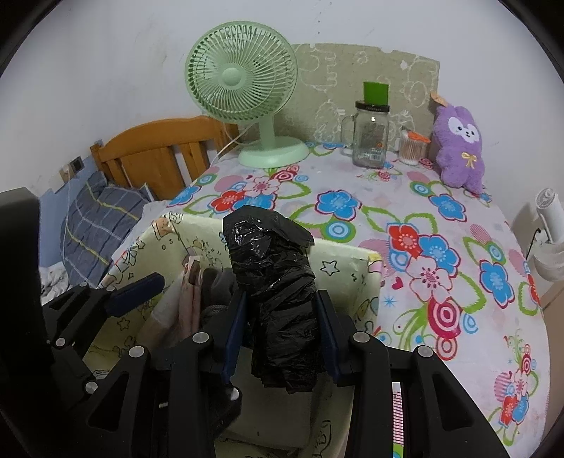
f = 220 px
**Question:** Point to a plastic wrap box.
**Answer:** Not in frame.

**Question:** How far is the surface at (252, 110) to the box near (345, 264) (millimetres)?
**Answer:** 342 mm.

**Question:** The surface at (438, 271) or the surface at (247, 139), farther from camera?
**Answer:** The surface at (247, 139).

